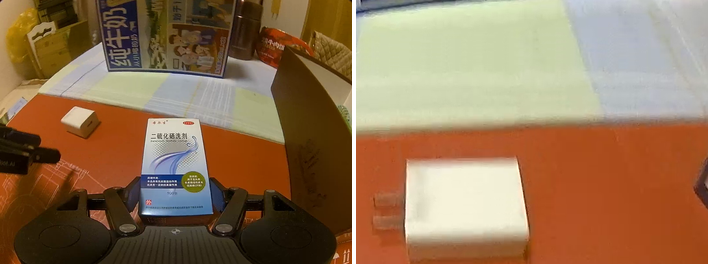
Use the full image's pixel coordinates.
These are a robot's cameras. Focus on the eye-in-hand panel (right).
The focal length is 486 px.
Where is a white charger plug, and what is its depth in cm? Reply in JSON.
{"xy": [466, 210], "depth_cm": 20.0}
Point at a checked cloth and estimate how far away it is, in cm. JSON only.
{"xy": [440, 64], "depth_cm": 28.8}
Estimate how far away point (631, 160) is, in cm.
25.5
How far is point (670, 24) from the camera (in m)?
0.340
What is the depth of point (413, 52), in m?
0.294
